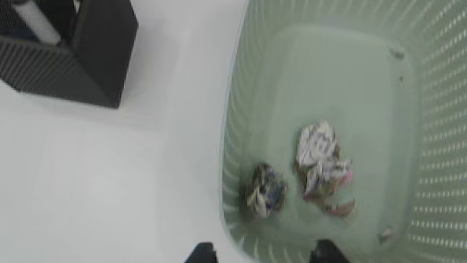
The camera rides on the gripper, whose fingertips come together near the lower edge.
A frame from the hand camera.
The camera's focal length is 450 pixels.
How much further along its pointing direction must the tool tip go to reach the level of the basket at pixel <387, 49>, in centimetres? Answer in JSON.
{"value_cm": 25.9}
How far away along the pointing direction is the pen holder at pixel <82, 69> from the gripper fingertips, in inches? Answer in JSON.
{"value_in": 5.9}
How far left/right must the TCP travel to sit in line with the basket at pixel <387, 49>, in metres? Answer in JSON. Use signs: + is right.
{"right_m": 0.103}
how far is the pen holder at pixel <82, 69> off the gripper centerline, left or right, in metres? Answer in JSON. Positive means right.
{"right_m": -0.095}
